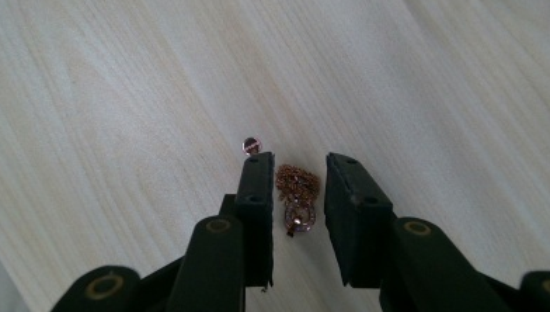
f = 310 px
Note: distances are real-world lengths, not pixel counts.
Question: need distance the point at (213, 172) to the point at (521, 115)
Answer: about 12.1 cm

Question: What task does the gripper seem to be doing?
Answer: Picking up a small chain

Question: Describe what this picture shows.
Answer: Two dark gripper fingers are held on either side of a small bunched-up, copper-coloured chain on a pale wood-grain surface.

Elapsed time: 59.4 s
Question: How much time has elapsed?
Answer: 59.4 s

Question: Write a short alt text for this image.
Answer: Gripper over a copper-coloured chain

